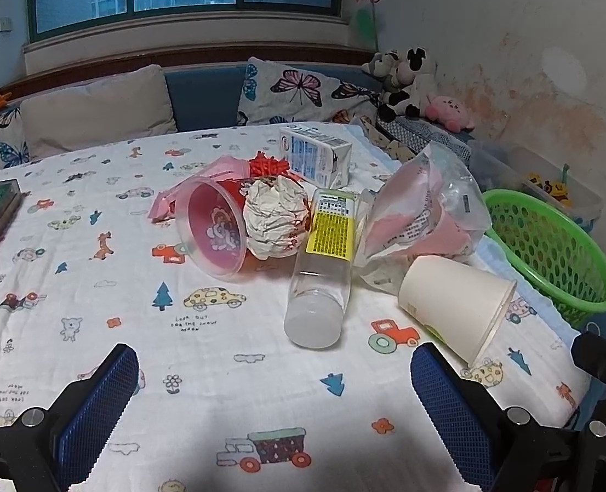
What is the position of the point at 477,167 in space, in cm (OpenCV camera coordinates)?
(54.7, -24.2, 93.3)

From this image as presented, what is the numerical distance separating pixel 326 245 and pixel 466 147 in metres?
1.048

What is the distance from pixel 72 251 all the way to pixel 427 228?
1.165ft

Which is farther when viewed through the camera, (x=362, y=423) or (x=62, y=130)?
(x=62, y=130)

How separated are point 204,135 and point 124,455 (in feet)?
1.886

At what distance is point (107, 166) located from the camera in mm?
483

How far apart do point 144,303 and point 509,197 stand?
550mm

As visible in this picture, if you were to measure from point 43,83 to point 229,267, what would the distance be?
162.4cm

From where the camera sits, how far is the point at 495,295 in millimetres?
213

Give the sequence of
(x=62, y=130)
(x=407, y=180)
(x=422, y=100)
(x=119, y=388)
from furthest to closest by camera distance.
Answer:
(x=422, y=100) > (x=62, y=130) > (x=407, y=180) > (x=119, y=388)

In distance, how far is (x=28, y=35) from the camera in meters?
1.234

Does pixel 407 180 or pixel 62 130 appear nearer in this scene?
pixel 407 180

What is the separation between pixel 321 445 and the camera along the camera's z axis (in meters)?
0.183

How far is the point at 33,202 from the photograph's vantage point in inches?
15.12

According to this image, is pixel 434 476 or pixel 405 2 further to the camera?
pixel 405 2

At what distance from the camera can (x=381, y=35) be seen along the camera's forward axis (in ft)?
5.232

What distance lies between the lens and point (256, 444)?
7.07 inches

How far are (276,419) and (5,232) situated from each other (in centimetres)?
43.0

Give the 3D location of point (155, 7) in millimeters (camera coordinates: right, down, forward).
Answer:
(-857, -1473, 1534)

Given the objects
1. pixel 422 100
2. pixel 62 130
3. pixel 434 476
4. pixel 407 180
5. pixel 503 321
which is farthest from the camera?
pixel 422 100

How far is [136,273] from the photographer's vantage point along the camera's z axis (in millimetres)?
291

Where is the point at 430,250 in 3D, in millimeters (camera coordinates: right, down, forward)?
(103, 3, 259)

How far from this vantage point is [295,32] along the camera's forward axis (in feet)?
5.929
